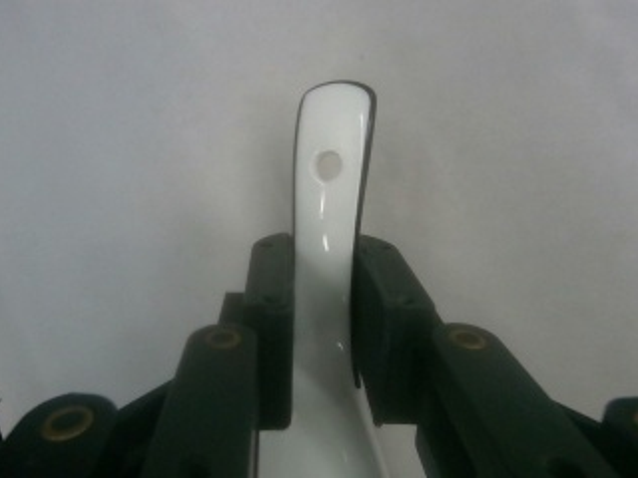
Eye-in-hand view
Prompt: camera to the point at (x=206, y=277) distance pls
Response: about 12.6 cm

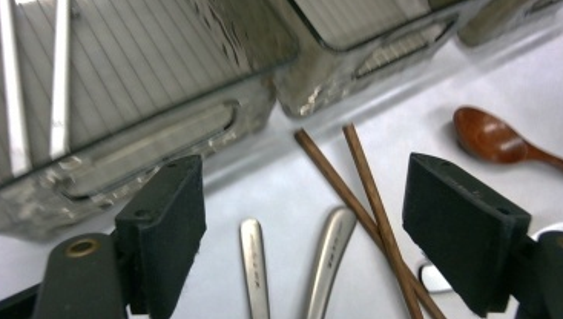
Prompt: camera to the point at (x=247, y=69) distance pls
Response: about 22.0 cm

